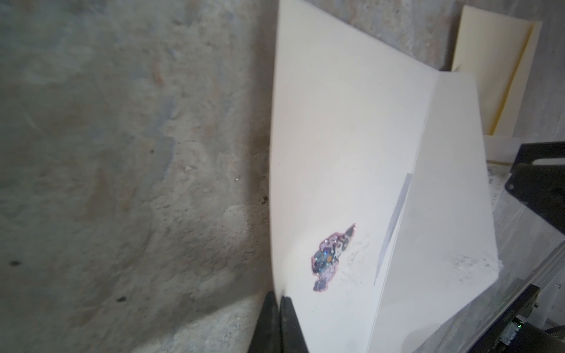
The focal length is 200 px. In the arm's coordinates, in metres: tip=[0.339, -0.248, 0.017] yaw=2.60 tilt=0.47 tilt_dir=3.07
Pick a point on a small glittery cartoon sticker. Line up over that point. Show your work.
Small glittery cartoon sticker: pixel (334, 245)
Where the gripper would land: (263, 288)
Gap right in the image ≈ 0.041 m
Gap up in the image ≈ 0.014 m
Image right, in the arm's axes = (cos(yaw), sin(yaw)) = (cos(2.60), sin(2.60)) = (-0.857, 0.516)
Image up, in the arm's axes = (-sin(yaw), cos(yaw)) = (-0.516, -0.857)
Move = gap right · image right + gap up · image up = 0.041 · (-0.857, 0.516) + 0.014 · (-0.516, -0.857) = (-0.042, 0.009) m
Goal = tip + move = (0.339, -0.248) + (-0.042, 0.009) = (0.297, -0.239) m
Distance to move = √((-0.042)² + 0.009²) = 0.043 m
Already lined up (within 0.02 m)? 0.043 ≥ 0.02, so no
